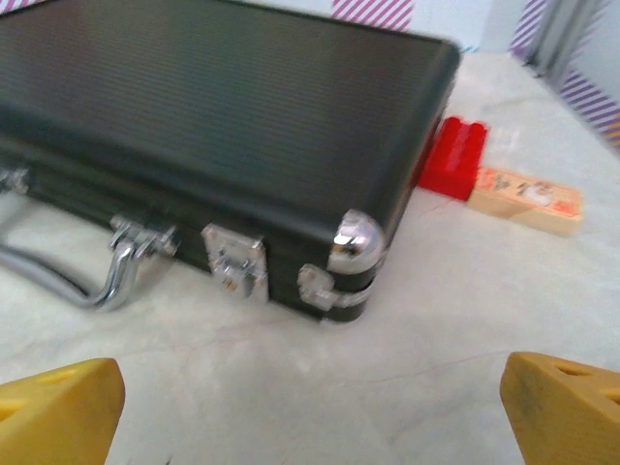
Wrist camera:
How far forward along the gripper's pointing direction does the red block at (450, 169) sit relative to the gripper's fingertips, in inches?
approx. 6.2 inches
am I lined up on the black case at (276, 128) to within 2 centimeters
no
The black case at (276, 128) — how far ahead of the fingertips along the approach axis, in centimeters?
approx. 10.7 centimeters
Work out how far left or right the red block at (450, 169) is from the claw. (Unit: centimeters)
right 8.6 centimeters
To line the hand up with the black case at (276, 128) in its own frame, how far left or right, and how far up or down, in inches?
left 0.6 inches, up 1.5 inches
